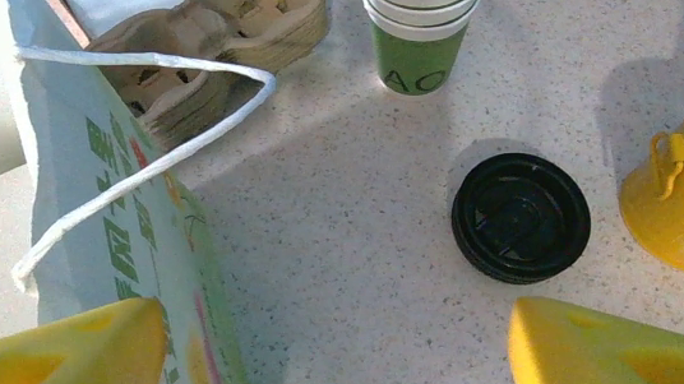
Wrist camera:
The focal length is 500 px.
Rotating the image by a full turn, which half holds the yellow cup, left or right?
right
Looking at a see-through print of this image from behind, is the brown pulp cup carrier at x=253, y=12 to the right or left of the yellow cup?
right
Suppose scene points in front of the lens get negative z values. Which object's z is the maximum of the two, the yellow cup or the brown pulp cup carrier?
the yellow cup
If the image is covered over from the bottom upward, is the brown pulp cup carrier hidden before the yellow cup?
no
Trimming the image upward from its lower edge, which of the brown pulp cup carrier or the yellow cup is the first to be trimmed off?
the yellow cup
